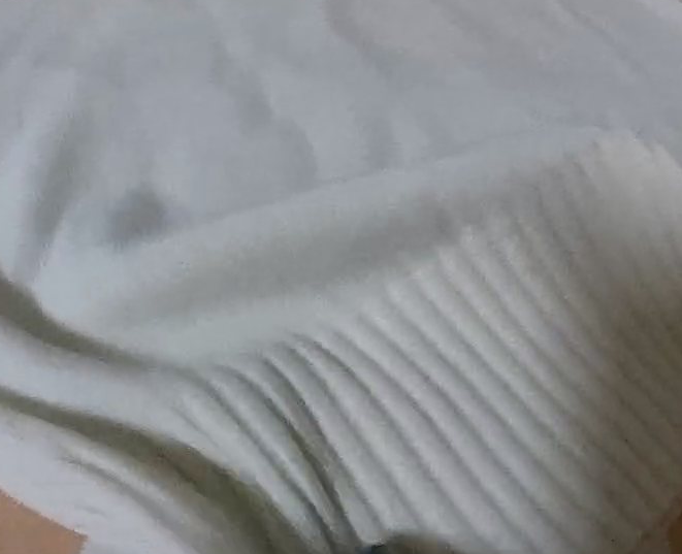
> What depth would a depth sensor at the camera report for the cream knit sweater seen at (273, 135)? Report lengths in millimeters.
approx. 188 mm
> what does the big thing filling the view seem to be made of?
soft fabric
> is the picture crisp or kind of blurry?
kind of blurry
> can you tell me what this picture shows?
it's a close-up of rumpled off-white fabric with a ribbed section on the right and a bit of brown surface at the lower left corner.
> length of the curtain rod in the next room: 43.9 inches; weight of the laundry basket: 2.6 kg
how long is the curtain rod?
43.9 inches
